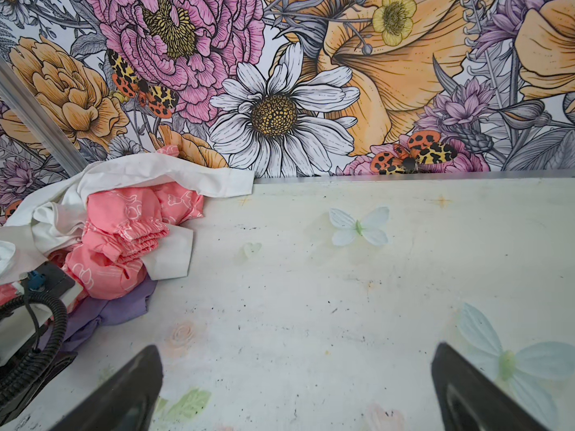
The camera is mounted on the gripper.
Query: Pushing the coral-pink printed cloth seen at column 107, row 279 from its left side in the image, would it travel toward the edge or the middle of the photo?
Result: the middle
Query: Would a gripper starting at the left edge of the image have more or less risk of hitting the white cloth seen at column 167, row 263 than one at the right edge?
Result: more
